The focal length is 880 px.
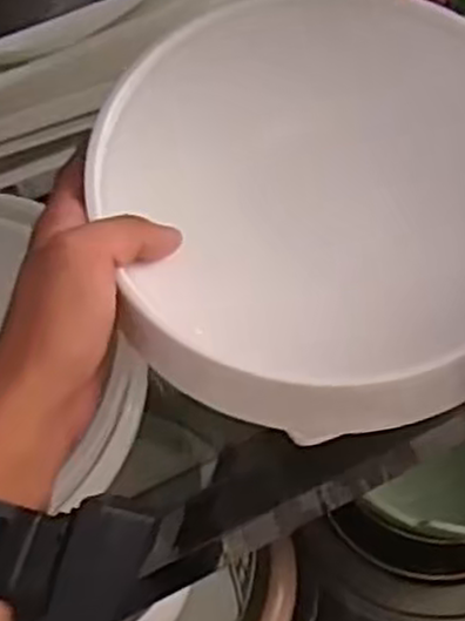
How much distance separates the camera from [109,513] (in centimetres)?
35.1

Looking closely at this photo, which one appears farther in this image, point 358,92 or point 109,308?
point 358,92

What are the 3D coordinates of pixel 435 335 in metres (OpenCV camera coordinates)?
(0.087, 0.011, 0.372)

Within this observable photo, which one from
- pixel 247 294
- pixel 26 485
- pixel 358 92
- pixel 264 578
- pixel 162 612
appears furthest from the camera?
pixel 264 578

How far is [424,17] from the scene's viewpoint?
1.420 feet

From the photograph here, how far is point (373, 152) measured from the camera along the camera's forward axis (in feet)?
1.403

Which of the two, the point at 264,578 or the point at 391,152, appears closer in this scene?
the point at 391,152

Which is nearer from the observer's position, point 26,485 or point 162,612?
point 26,485

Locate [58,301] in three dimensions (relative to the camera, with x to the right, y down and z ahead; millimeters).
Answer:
(-68, -3, 355)

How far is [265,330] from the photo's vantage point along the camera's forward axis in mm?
382

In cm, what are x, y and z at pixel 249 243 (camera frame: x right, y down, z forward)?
(0.8, -3.1, 41.0)

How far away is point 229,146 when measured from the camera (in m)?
0.428

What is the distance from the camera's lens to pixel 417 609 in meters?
0.770

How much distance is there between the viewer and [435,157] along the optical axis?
16.57 inches

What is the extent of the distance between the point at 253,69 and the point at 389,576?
19.46 inches

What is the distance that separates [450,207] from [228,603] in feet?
1.291

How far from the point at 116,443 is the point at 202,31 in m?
0.226

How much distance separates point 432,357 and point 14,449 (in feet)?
0.568

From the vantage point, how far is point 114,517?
1.151 ft

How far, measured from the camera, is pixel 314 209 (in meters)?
0.420

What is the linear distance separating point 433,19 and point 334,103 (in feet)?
0.212

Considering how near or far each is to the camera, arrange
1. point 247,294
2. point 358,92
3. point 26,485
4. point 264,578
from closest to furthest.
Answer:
1. point 26,485
2. point 247,294
3. point 358,92
4. point 264,578
